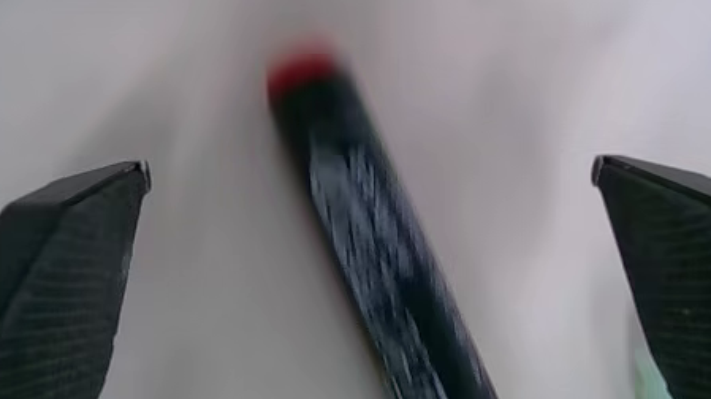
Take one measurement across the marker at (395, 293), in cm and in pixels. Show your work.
True span ≈ 2.1 cm
Edges: (355, 311), (441, 274)
Apparent span = √((441 - 355)² + (311 - 274)²) = 94 px
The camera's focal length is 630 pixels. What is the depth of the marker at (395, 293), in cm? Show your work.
Distance = focal length × true span / apparent span = 630 × 2.1 / 94 = 14.1 cm
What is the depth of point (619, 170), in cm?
9.6
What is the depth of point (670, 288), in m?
0.08
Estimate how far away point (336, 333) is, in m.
0.14
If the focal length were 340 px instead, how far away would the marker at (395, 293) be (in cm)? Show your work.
Distance = focal length × true span / apparent span = 340 × 2.1 / 94 = 7.6 cm
